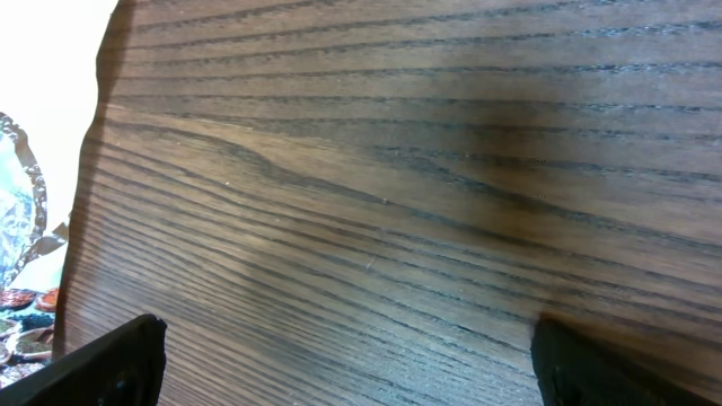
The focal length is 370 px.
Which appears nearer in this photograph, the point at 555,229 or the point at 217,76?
the point at 555,229

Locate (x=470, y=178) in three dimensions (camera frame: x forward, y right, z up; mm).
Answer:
(97, 30, 6)

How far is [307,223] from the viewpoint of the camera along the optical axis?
119 millimetres

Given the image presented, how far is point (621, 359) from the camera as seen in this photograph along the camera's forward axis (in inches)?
2.79

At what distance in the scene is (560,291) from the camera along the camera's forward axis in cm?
9.4

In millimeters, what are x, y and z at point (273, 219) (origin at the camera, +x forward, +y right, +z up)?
(124, -28, -6)

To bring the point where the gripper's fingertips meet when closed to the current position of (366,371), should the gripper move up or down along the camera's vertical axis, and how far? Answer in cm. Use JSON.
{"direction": "down", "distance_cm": 2.1}

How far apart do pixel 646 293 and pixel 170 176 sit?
6.02 inches

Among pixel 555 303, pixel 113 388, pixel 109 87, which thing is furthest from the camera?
pixel 109 87

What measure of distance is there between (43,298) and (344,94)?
173 mm

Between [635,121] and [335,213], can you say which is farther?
[335,213]

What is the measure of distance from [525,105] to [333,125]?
0.173ft

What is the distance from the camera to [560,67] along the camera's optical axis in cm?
8.5

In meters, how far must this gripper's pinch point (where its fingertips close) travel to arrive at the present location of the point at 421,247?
0.030

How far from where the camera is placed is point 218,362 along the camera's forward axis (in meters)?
0.146

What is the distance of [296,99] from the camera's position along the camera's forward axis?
0.113 metres

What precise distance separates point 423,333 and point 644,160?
7.2cm

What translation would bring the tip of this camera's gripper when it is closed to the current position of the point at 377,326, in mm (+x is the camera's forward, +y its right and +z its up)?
(21, 6, -5)

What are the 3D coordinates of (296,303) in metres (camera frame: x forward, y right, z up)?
(0.126, -0.021, -0.035)

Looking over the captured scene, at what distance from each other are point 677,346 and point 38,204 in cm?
21.9

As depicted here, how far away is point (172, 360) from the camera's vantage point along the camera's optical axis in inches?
6.18

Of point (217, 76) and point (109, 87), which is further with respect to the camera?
point (109, 87)

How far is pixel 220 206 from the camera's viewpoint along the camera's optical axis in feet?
0.432

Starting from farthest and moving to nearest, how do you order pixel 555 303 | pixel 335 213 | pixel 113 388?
pixel 335 213, pixel 555 303, pixel 113 388

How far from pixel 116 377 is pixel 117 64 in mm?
119

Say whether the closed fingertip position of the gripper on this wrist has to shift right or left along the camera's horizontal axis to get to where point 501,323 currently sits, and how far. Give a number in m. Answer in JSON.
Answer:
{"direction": "right", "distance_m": 0.040}

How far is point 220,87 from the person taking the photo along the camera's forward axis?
0.123m
